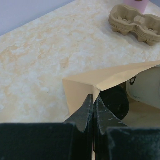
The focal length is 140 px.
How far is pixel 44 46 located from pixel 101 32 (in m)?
0.226

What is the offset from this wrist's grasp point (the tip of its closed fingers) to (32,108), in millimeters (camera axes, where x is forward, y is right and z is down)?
(275, -147, 62)

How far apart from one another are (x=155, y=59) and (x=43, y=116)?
1.395ft

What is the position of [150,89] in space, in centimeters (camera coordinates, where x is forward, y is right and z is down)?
(22.9, 11.6, 1.6)

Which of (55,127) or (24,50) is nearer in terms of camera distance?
(55,127)

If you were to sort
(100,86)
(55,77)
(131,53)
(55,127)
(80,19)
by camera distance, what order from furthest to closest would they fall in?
(80,19), (131,53), (55,77), (100,86), (55,127)

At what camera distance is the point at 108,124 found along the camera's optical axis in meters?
0.075

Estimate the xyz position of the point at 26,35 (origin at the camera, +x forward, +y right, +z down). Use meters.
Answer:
(0.561, -0.201, -0.166)

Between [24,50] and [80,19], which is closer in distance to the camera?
[24,50]

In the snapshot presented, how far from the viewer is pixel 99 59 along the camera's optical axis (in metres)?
0.506

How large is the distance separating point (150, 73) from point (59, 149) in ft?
0.777

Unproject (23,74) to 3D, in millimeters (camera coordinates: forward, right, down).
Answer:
(479, -180, -19)

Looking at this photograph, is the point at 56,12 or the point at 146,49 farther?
the point at 56,12

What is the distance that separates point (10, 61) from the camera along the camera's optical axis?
50.5 centimetres

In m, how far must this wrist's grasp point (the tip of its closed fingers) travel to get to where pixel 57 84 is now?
0.322

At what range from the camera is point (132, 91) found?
0.918 feet

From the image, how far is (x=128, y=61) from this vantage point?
499 mm

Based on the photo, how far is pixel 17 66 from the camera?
49.4 cm

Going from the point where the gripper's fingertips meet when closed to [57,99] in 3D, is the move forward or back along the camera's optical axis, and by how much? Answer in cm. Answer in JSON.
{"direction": "forward", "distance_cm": 28.7}

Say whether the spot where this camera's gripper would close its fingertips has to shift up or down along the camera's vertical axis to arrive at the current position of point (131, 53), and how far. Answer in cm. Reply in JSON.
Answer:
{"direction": "up", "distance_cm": 11.8}

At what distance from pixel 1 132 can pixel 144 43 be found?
1.954ft

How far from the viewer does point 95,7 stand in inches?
25.45

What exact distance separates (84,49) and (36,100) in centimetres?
24.3

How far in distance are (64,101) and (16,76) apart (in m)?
0.180

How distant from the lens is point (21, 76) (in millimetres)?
475

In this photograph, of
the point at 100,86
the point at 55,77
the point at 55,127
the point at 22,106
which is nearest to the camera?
the point at 55,127

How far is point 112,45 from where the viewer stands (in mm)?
537
